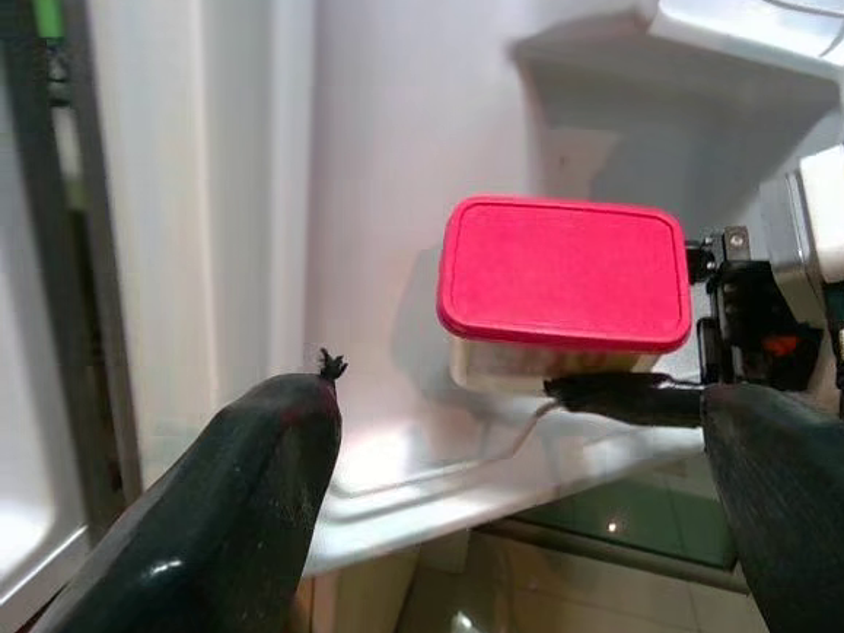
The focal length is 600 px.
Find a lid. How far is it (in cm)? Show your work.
Location: (577, 276)
Opposite edges: (441, 266), (688, 283)
Apparent size = sqrt((688 - 441)^2 + (283 - 266)^2) = 248 px
True size: about 9.4 cm
Depth = focal length * true size / apparent size = 600 * 9.4 / 248 = 22.7 cm
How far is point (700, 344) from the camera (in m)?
0.257
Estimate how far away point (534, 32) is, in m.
0.259
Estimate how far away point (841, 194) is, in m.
0.183
